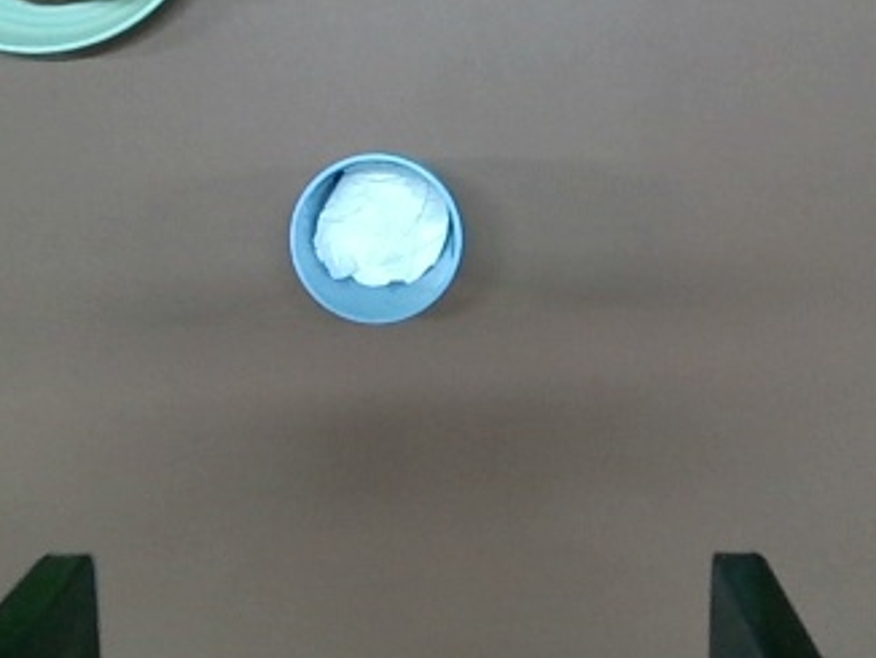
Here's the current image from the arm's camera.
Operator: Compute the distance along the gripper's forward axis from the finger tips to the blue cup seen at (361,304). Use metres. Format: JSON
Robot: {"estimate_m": 0.388}
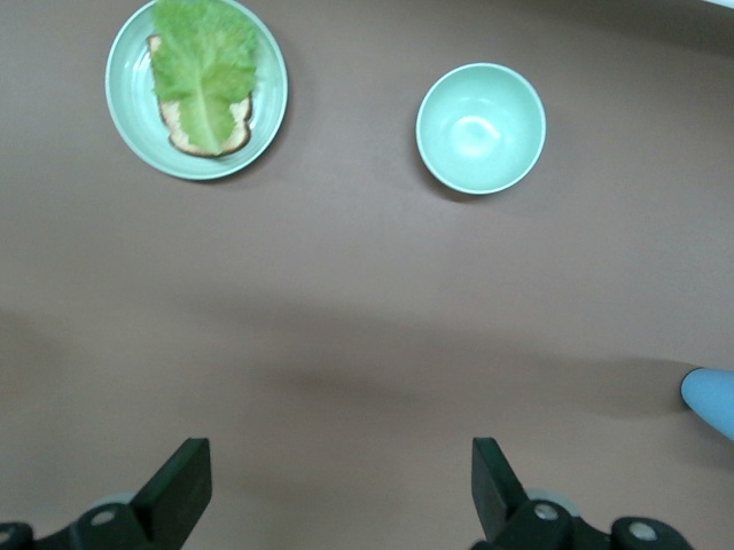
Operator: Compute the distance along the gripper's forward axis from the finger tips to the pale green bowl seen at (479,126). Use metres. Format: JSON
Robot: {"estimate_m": 0.354}
